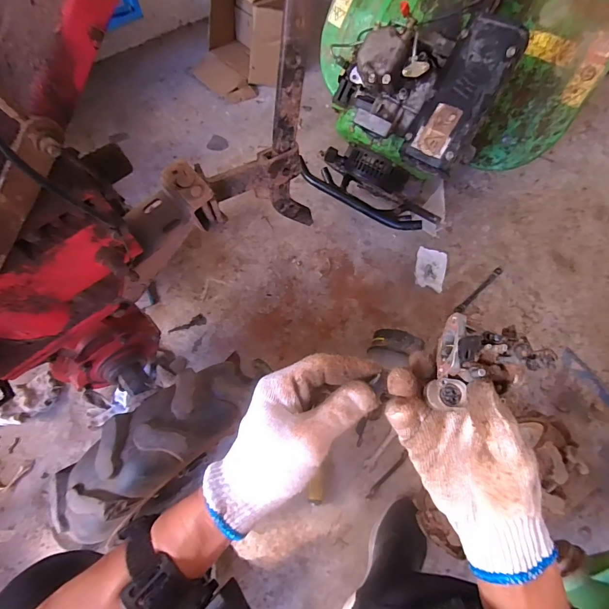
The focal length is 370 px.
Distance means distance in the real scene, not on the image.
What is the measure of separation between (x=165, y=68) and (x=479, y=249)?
117.8 cm

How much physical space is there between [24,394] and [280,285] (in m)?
0.600

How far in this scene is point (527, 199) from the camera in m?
1.186

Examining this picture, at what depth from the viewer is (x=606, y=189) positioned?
1225mm

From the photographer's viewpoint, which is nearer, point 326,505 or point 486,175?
point 326,505

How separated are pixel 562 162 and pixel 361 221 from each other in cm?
75.6

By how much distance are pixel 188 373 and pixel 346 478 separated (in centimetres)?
47.3

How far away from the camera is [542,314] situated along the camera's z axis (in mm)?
1018

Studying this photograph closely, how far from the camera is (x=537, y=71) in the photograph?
82.5 cm

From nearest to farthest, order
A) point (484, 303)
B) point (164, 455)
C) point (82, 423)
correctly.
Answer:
point (164, 455) → point (82, 423) → point (484, 303)

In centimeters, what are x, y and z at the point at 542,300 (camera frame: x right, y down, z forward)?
(67.4, -1.0, 103.5)

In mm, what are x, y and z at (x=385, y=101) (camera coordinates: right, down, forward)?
(154, -385, 694)

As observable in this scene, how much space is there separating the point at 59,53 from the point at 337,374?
372 millimetres

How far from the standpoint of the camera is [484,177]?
3.858ft

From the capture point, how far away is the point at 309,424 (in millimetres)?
277

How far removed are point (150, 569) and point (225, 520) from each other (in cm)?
5.9

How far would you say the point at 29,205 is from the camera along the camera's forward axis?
0.339 metres

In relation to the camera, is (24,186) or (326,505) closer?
(24,186)

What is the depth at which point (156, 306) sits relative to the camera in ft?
2.908

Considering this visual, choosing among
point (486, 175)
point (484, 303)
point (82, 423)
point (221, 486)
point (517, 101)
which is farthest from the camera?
point (486, 175)

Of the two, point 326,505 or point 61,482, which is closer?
point 61,482

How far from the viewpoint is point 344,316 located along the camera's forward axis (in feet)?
3.095

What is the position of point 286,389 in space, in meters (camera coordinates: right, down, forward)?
(-0.014, 0.068, 0.293)
